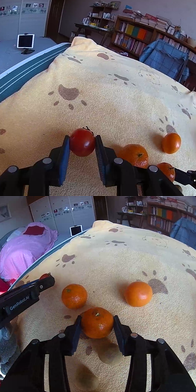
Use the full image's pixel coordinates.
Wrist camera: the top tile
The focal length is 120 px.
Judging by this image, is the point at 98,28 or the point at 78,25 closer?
the point at 98,28

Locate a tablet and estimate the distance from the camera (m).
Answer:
[25,41], 1.030 m

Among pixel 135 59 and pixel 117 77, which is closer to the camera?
pixel 117 77

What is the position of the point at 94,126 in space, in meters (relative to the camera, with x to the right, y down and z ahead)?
(-0.006, 0.042, 0.170)

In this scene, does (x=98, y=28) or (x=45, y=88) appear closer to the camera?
(x=45, y=88)

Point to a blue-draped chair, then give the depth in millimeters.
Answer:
(164, 59), 1179 millimeters

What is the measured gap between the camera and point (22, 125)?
0.422ft

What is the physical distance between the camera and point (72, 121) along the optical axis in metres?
0.17

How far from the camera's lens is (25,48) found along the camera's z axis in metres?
1.08

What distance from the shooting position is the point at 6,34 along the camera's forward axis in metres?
2.20

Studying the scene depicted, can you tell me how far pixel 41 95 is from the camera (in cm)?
18.0

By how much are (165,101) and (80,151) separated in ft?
0.93

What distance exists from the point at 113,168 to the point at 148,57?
1515 millimetres

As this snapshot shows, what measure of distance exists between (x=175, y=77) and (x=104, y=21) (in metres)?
2.00

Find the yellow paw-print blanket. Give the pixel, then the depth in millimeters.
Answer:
[102, 90], 239 millimeters

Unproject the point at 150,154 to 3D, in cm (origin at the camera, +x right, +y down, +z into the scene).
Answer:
(8.8, 8.8, 15.8)

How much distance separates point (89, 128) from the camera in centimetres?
16.5

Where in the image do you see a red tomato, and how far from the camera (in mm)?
[83, 144], 104 mm

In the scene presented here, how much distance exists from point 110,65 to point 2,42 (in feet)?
7.26

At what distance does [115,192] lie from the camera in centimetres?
10.2

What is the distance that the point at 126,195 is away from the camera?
0.149ft
